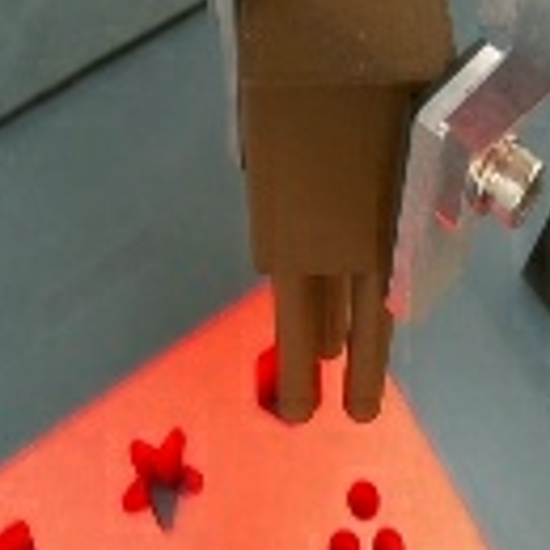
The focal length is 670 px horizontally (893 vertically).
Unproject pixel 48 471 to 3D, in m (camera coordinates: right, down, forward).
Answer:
(-0.105, 0.069, 0.306)

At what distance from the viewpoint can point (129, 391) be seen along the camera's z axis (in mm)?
321

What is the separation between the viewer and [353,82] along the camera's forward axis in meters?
0.122

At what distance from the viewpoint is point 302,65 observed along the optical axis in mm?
124

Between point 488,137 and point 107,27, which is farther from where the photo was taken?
point 107,27

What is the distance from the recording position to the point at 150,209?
0.422 meters

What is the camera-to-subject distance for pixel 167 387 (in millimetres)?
322

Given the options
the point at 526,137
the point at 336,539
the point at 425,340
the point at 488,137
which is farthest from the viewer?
the point at 526,137

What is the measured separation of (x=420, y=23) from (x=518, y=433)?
10.96 inches

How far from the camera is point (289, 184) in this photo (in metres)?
0.134

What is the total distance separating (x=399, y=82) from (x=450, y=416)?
273 mm

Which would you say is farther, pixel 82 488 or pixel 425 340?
pixel 425 340

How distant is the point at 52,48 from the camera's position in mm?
447

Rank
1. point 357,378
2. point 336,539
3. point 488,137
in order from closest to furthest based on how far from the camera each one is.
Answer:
point 488,137 → point 357,378 → point 336,539

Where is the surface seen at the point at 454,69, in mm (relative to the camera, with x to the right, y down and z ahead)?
(31, -27, 116)

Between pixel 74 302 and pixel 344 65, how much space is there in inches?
12.03

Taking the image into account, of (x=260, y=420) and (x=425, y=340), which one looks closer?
(x=260, y=420)

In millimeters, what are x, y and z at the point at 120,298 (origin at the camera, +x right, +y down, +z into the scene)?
(-91, 11, 397)

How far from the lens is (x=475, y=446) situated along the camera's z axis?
36.1cm

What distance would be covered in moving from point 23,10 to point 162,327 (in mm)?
184

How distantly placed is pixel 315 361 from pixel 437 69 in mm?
77

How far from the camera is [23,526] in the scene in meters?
0.301

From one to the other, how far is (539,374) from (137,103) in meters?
0.288
